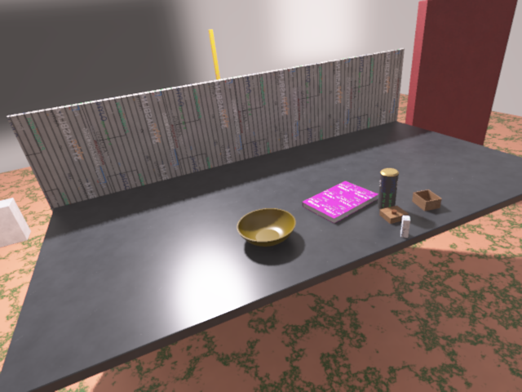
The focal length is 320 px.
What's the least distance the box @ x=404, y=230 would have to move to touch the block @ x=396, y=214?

5.0 cm

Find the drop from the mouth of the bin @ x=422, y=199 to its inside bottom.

3.2 cm

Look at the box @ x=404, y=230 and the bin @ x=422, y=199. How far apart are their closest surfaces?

14.4 cm

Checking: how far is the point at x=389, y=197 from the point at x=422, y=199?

11.1 cm

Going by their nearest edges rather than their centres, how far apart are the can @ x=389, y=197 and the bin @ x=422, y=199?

7.3 cm

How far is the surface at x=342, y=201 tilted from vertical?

90 deg

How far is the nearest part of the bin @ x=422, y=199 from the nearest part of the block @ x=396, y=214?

7.4 cm

